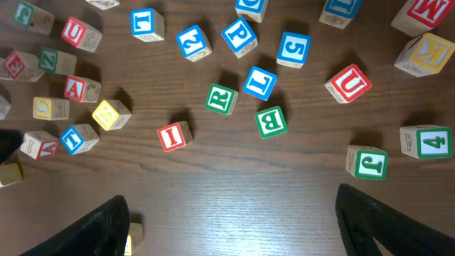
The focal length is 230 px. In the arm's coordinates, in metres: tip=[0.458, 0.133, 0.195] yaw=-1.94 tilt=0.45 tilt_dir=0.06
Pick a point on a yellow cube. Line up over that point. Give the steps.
Yellow cube: at (10, 171)
Where the gripper would land: (257, 150)
Offset right in the image ≈ -0.382 m
Offset up in the image ≈ -0.043 m
Image right, in the arm's axes = (cos(yaw), sin(yaw)) = (cos(-1.94), sin(-1.94)) = (-0.361, -0.933)
Image up, in the arm's axes = (-sin(yaw), cos(yaw)) = (0.933, -0.361)
Move = offset right · image right + offset up · image up = -0.382 · (-0.361, -0.933) + (-0.043) · (0.933, -0.361) = (0.098, 0.372) m
Goal = tip + move = (0.458, 0.133) + (0.098, 0.372) = (0.556, 0.505) m
Length of the move = √(0.098² + 0.372²) = 0.385 m
Lined up to begin with (within 0.02 m)? 0.385 ≥ 0.02, so no
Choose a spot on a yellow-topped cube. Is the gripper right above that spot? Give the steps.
Yellow-topped cube: at (111, 114)
Where the gripper would land: (257, 150)
Offset right in the image ≈ -0.184 m
Offset up in the image ≈ 0.046 m
Image right, in the arm's axes = (cos(yaw), sin(yaw)) = (cos(-1.94), sin(-1.94)) = (-0.361, -0.933)
Image up, in the arm's axes = (-sin(yaw), cos(yaw)) = (0.933, -0.361)
Move = offset right · image right + offset up · image up = -0.184 · (-0.361, -0.933) + 0.046 · (0.933, -0.361) = (0.109, 0.155) m
Goal = tip + move = (0.458, 0.133) + (0.109, 0.155) = (0.567, 0.288) m
Length of the move = √(0.109² + 0.155²) = 0.189 m
Lined up (within 0.02 m)? 0.189 ≥ 0.02, so no
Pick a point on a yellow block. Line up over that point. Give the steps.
Yellow block: at (431, 54)
Where the gripper would land: (257, 150)
Offset right in the image ≈ 0.170 m
Offset up in the image ≈ 0.102 m
Image right, in the arm's axes = (cos(yaw), sin(yaw)) = (cos(-1.94), sin(-1.94)) = (-0.361, -0.933)
Image up, in the arm's axes = (-sin(yaw), cos(yaw)) = (0.933, -0.361)
Move = offset right · image right + offset up · image up = 0.170 · (-0.361, -0.933) + 0.102 · (0.933, -0.361) = (0.034, -0.195) m
Goal = tip + move = (0.458, 0.133) + (0.034, -0.195) = (0.492, -0.062) m
Length of the move = √(0.034² + (-0.195)²) = 0.198 m
Lined up to begin with (within 0.02 m)? 0.198 ≥ 0.02, so no
